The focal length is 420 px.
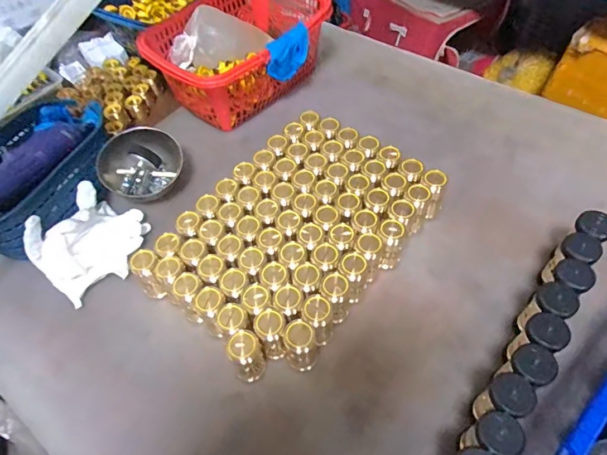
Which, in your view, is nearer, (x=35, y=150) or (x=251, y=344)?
(x=251, y=344)

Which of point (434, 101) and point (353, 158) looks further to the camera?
point (434, 101)

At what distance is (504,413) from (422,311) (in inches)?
5.89

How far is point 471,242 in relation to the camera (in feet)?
1.729

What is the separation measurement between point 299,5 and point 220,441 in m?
0.744

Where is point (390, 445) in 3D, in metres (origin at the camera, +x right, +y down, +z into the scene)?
(0.084, 0.211, 0.405)

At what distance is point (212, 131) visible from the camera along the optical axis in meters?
0.670

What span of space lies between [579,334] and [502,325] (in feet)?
0.264

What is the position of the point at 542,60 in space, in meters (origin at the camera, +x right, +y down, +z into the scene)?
(0.783, -0.546, 1.400)

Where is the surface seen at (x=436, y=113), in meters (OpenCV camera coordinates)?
(0.208, -0.178, 0.667)

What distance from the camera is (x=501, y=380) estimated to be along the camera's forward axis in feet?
1.185

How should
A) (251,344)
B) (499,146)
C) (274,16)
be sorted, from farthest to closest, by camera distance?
(274,16) > (499,146) > (251,344)

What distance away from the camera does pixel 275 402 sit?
433 mm

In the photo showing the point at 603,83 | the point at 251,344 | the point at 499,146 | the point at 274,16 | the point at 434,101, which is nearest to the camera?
the point at 251,344

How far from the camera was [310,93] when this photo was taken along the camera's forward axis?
704 millimetres

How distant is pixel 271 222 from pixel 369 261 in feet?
0.398

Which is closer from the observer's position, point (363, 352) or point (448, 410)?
point (448, 410)

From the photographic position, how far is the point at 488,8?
151.7 centimetres

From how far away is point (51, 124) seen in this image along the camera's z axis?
58.9 centimetres

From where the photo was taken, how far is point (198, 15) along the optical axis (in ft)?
2.109

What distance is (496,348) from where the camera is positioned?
1.448ft

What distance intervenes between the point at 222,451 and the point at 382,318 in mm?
216

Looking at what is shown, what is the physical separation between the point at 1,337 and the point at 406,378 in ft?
1.545
